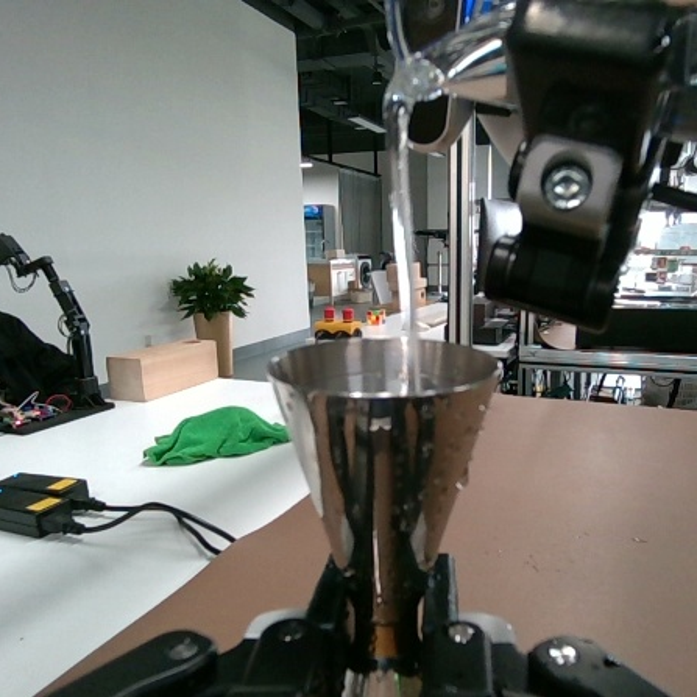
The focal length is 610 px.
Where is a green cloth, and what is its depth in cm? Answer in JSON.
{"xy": [223, 432], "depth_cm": 93.5}
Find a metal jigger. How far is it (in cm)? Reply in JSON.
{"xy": [382, 413], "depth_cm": 10.6}
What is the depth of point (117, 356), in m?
1.240
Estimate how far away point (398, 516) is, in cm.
11.6
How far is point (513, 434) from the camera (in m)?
0.998
